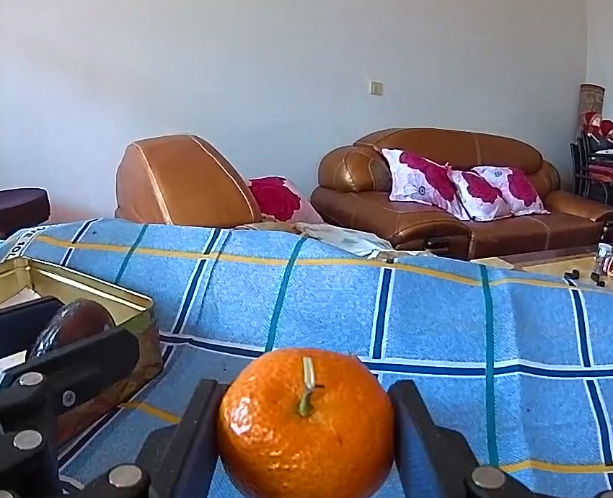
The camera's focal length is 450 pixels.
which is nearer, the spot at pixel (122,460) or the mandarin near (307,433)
I'd say the mandarin near (307,433).

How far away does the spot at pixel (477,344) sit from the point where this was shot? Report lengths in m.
Approximately 0.284 m.

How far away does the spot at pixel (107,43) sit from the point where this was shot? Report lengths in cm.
It's 207.3 cm away.

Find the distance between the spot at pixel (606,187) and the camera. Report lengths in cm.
304.9 cm, roughly.

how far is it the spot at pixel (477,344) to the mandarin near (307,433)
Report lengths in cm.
It's about 22.9 cm.

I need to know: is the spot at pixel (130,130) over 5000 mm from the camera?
no

